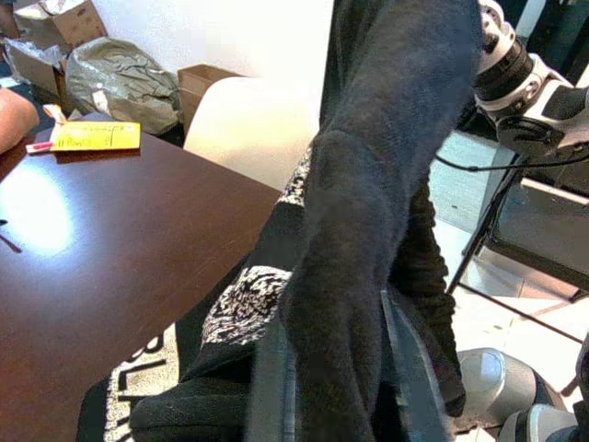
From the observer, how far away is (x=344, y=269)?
0.217 ft

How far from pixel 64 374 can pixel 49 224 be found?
0.781ft

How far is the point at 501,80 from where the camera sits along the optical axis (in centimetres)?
31.7

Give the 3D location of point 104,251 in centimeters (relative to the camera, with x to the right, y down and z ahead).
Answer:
(-24.2, 4.3, 47.0)

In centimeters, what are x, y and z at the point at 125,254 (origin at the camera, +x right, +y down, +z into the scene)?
(-21.5, 4.7, 47.1)

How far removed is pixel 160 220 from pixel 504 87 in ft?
1.46

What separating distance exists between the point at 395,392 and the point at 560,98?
1.137ft

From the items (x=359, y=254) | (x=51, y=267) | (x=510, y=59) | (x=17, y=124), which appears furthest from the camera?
(x=17, y=124)

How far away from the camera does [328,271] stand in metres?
0.07

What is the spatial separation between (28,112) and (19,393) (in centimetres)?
55.2

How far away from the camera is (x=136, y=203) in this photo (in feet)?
1.84

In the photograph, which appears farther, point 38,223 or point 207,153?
point 207,153

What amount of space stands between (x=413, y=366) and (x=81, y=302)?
42.8cm

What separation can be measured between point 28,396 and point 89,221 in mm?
248

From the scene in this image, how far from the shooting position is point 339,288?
6.5 centimetres

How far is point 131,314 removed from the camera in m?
0.40

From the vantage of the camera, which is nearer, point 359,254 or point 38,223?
point 359,254

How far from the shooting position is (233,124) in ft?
2.57

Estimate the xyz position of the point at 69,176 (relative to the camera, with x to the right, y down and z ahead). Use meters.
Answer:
(-0.361, -0.066, 0.593)

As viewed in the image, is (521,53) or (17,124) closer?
(521,53)

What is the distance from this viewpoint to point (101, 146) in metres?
0.66

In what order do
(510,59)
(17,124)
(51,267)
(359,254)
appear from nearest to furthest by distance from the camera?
(359,254), (510,59), (51,267), (17,124)

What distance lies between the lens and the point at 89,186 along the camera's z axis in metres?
0.58
